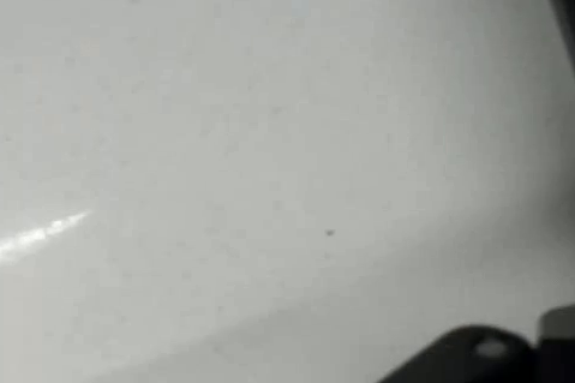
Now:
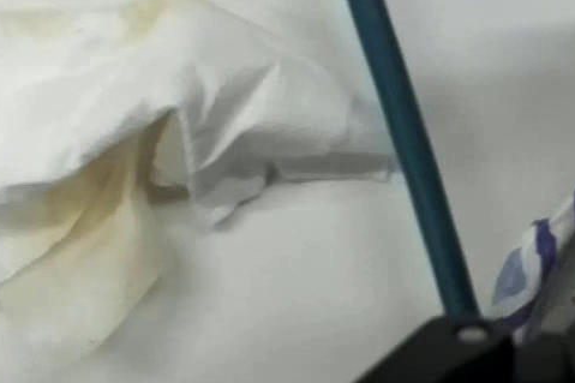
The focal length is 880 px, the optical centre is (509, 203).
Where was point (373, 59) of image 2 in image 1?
out of view
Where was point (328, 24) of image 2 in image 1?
out of view
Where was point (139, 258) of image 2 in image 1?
out of view
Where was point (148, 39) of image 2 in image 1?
out of view
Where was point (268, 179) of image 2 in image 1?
out of view
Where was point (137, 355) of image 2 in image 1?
out of view
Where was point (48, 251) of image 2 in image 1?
out of view
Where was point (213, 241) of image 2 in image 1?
out of view
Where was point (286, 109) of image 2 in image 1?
out of view
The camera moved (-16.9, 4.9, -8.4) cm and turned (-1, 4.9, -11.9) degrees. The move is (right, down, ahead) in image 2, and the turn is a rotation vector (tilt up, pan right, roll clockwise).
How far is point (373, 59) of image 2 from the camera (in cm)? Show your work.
Same point in image 1: out of view, so can't triangulate
Depth: about 20.5 cm
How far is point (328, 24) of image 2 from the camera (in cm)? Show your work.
Same point in image 1: out of view, so can't triangulate
Depth: about 23.0 cm
